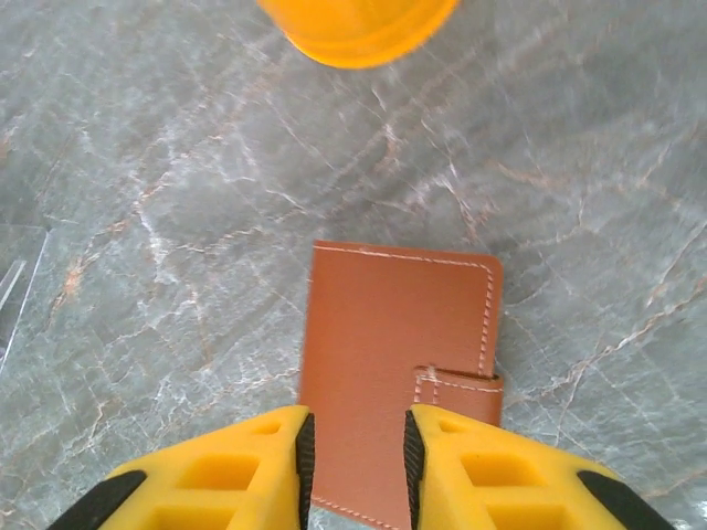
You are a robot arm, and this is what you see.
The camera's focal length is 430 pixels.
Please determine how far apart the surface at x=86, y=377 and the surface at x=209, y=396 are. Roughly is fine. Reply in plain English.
Taking depth into account, the surface at x=86, y=377 and the surface at x=209, y=396 are 83 millimetres apart.
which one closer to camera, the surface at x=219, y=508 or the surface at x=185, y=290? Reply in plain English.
The nearer to the camera, of the surface at x=219, y=508 and the surface at x=185, y=290, is the surface at x=219, y=508.
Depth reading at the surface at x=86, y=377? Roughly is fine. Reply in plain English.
From the look of it, the surface at x=86, y=377 is 238 millimetres from the camera.
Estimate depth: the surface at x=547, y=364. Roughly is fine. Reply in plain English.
From the lens, the surface at x=547, y=364 is about 162 millimetres away.
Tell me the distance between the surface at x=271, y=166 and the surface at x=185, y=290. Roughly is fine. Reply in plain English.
The 3D distance between the surface at x=271, y=166 and the surface at x=185, y=290 comes to 77 millimetres.
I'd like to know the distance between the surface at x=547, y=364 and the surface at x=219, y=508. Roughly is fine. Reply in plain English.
The estimated distance from the surface at x=219, y=508 to the surface at x=547, y=364 is 139 millimetres.
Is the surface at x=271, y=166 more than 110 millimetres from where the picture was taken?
yes
